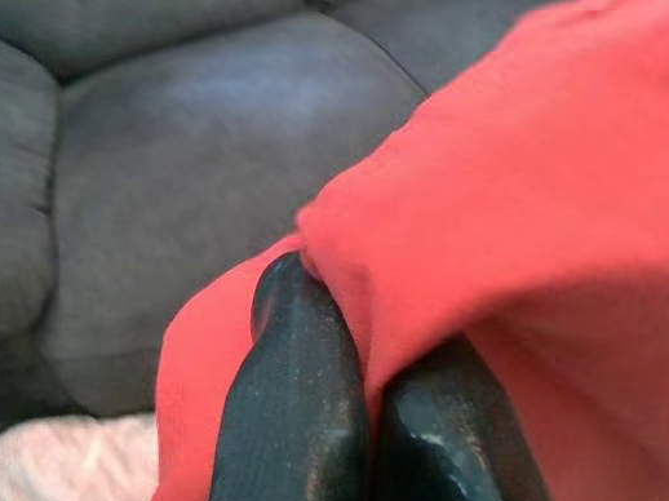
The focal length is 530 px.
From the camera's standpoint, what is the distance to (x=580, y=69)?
85 millimetres

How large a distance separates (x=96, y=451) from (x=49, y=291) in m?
0.169

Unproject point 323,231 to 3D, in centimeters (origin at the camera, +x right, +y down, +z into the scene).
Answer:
(-0.2, -0.3, 7.2)

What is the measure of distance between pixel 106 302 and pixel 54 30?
51.9 centimetres

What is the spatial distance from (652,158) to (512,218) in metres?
0.026

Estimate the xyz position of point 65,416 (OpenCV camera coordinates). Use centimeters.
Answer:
(-28.6, 17.6, 54.1)

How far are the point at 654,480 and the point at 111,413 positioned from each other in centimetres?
56.3

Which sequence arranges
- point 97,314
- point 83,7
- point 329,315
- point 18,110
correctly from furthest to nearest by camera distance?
point 83,7 → point 18,110 → point 97,314 → point 329,315

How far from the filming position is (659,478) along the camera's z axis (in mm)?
96

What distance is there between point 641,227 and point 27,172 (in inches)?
24.49

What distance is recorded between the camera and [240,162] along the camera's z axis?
57.7 centimetres

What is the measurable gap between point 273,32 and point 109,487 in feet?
2.207

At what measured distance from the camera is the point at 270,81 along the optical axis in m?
0.683

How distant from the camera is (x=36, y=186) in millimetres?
554

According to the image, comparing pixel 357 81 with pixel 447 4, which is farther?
pixel 447 4

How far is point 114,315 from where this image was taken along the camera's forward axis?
50.5 centimetres

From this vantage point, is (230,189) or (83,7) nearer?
(230,189)

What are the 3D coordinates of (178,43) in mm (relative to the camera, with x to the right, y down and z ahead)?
(-259, -345, 840)

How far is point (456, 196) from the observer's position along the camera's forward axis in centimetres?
6.8

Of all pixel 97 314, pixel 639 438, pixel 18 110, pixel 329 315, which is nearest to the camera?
pixel 329 315

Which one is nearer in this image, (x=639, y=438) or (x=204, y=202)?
(x=639, y=438)

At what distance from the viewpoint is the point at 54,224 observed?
1.805ft

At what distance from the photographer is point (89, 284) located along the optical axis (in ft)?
1.665
